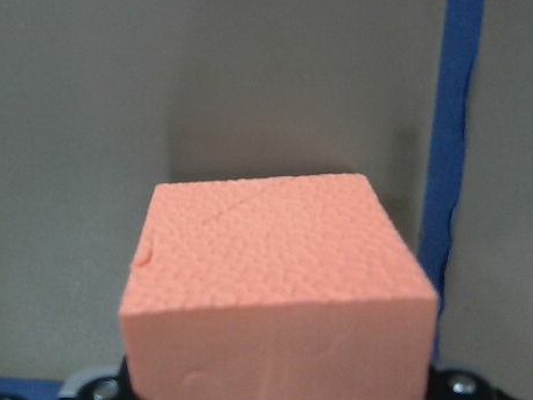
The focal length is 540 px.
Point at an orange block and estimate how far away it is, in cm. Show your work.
Position in the image: (280, 299)
Opposite edges: (124, 295), (434, 295)
Size in pixels = 434 - 124 = 310 px
Physical size ≈ 5.9 cm
Distance from the camera = focal length × physical size / size in pixels = 540 × 5.9 / 310 = 10.3 cm
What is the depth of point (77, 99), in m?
0.16
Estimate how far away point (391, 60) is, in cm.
14.9
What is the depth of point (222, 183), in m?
0.15
